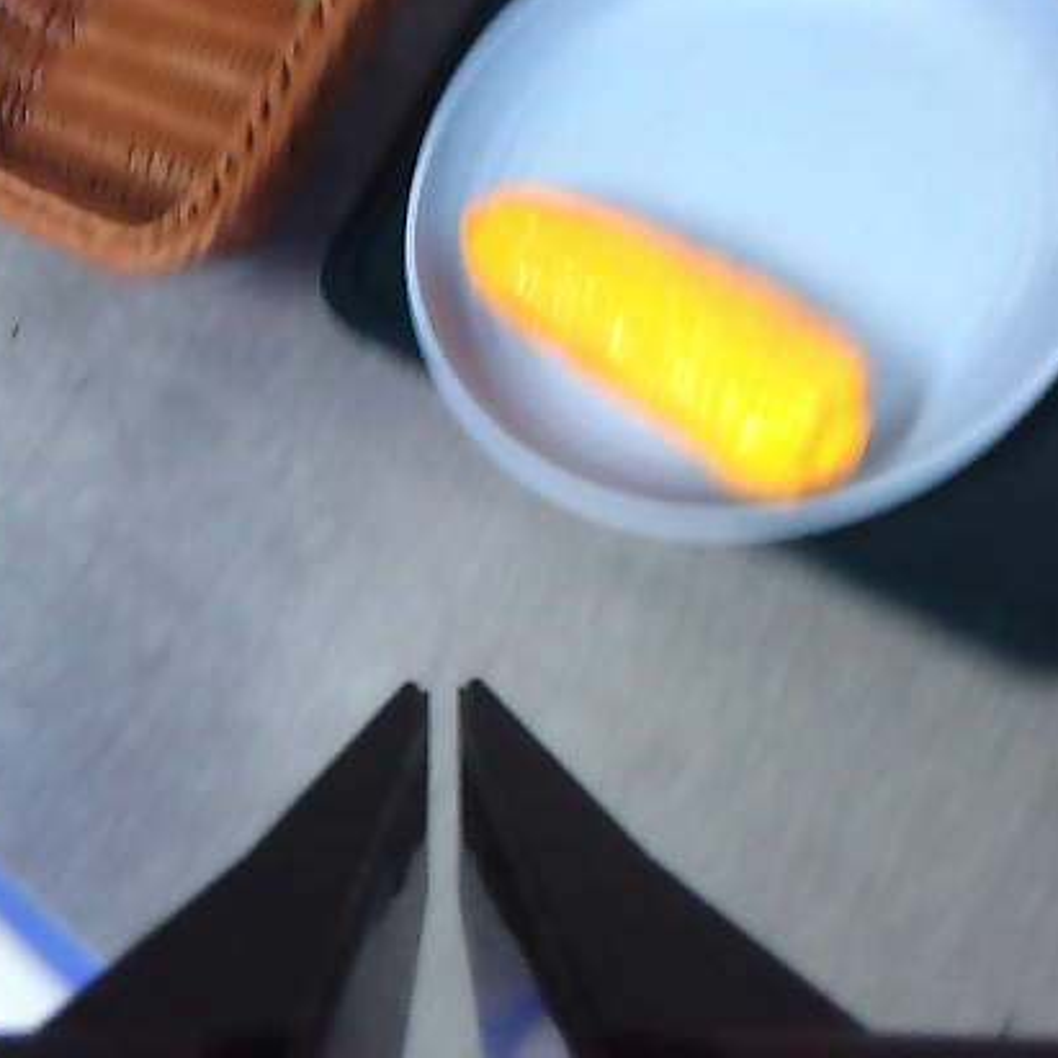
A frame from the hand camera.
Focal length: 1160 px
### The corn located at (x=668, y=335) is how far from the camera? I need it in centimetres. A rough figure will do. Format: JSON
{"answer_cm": 30}

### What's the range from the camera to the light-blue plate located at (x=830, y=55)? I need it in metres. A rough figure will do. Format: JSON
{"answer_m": 0.36}

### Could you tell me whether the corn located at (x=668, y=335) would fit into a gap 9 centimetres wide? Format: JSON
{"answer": true}

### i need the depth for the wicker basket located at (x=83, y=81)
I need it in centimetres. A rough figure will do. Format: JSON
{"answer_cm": 48}

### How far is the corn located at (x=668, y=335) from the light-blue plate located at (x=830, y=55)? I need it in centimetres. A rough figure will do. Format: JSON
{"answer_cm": 13}

